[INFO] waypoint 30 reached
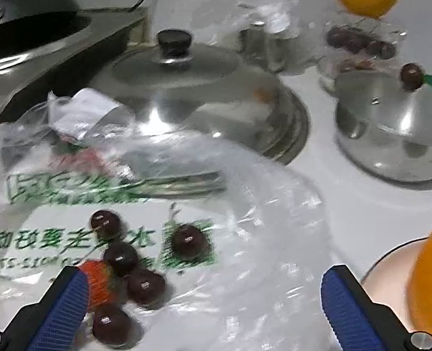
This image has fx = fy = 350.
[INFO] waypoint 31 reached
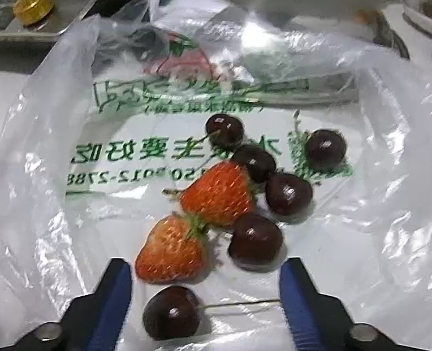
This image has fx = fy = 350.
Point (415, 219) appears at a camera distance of 163 mm.
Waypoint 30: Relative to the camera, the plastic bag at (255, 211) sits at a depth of 238 mm.
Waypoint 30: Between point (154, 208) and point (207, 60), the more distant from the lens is point (207, 60).
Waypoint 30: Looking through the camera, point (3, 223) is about 278 mm away.
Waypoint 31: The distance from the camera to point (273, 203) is 189 mm.
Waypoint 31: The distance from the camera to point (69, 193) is 216 mm.
